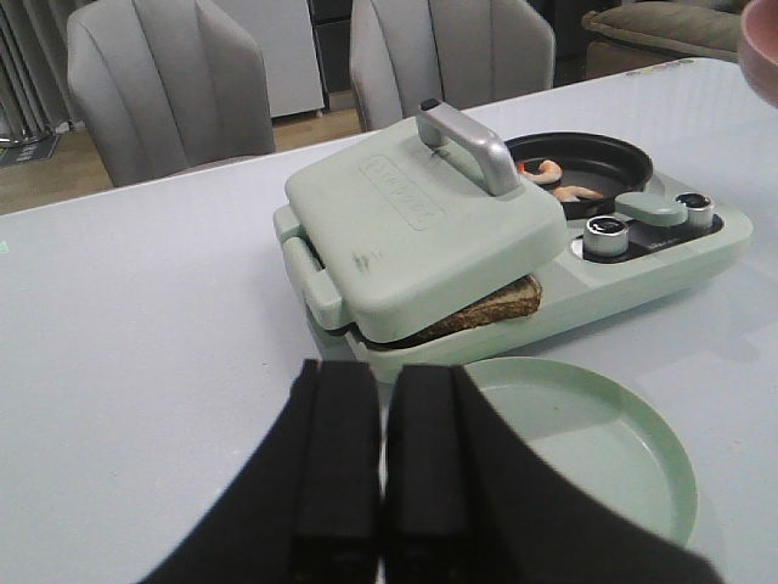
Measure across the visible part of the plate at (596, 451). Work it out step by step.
True size ≈ 15.4 cm
Edge pixels: (496, 358), (698, 509)
Apparent size = √((698 − 496)² + (509 − 358)²) = 252 px
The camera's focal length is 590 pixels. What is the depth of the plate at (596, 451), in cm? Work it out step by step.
Depth = focal length × true size / apparent size = 590 × 15.4 / 252 = 36.1 cm
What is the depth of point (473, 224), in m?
0.418
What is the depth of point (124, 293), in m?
0.615
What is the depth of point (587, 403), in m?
0.414
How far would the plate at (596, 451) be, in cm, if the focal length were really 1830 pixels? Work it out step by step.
Depth = focal length × true size / apparent size = 1830 × 15.4 / 252 = 111.8 cm
